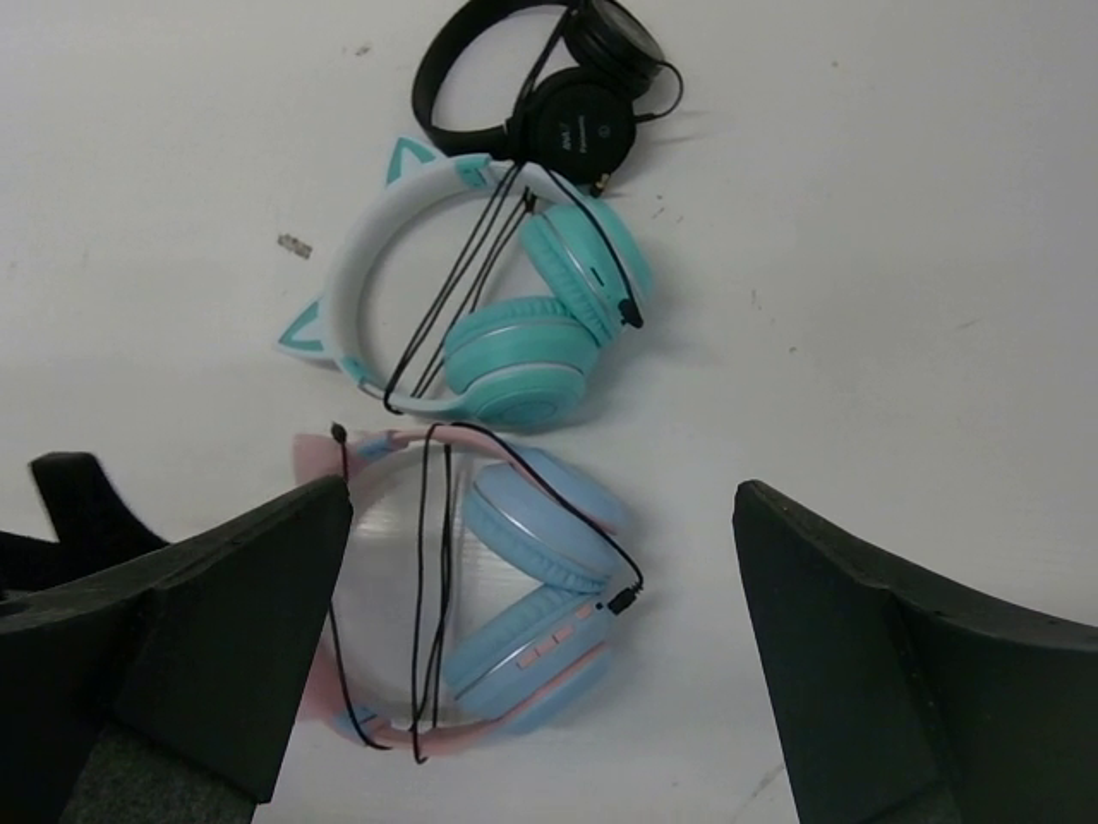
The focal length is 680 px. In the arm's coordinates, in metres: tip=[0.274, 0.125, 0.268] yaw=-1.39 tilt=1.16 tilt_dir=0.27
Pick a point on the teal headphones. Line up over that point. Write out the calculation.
Teal headphones: pixel (524, 352)
Where the gripper would land: (641, 558)
Offset right in the picture: about -0.053 m
Offset up in the picture: about 0.103 m
Picture right, in the arm's axes = (cos(yaw), sin(yaw)) = (cos(-1.39), sin(-1.39)) = (0.180, -0.984)
Picture up, in the arm's axes = (-sin(yaw), cos(yaw)) = (0.984, 0.180)
Move = offset right * picture right + offset up * picture up = -0.053 * (0.180, -0.984) + 0.103 * (0.984, 0.180) = (0.092, 0.071) m
New position = tip + move = (0.274, 0.125) + (0.092, 0.071) = (0.366, 0.196) m
Distance to move = sqrt(0.092^2 + 0.071^2) = 0.116 m
Lined up to begin with (within 0.02 m)? 0.116 >= 0.02, so no
